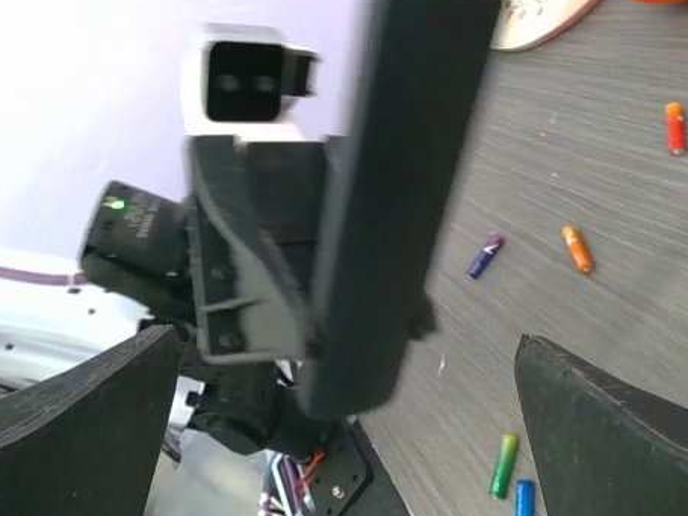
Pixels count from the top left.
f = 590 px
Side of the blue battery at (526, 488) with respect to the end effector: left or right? right
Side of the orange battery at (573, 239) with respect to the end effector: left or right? right
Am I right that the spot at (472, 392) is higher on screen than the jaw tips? no
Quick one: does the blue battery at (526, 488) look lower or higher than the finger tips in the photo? lower
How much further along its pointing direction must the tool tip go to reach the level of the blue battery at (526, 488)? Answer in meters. roughly 0.055 meters
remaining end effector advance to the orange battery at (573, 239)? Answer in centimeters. roughly 21.8 centimeters
